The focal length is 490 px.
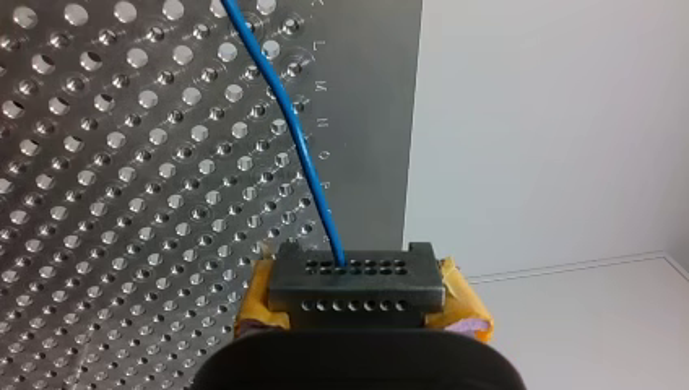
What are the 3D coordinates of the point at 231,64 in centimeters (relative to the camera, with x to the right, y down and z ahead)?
(-5.4, -6.8, 23.0)

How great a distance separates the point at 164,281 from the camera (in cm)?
30.2

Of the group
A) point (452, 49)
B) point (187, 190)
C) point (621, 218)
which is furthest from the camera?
point (621, 218)

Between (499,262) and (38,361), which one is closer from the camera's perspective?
(38,361)

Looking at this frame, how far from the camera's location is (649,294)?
1.283 meters

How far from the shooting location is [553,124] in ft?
3.542

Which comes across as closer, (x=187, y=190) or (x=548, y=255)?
(x=187, y=190)

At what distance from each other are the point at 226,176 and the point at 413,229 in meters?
0.970

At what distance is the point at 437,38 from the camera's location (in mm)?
907

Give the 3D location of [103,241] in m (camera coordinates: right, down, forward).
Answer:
(-0.137, 0.018, 0.276)

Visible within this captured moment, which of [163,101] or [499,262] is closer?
[163,101]

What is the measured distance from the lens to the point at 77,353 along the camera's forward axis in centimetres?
32.5

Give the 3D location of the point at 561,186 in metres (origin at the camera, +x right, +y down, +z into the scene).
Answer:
(0.521, -0.055, 1.191)

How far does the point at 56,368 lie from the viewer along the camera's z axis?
330mm

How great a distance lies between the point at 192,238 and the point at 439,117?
0.808 meters

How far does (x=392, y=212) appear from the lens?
0.298 meters

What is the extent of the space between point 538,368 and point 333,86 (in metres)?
1.058

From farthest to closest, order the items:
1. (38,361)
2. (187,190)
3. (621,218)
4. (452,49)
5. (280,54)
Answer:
(621,218), (452,49), (38,361), (187,190), (280,54)

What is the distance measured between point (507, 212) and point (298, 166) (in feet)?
3.402

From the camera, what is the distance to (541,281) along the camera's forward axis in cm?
132.7

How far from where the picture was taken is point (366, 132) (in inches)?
10.35

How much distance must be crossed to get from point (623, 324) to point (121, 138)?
50.54 inches

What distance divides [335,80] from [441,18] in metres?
0.725
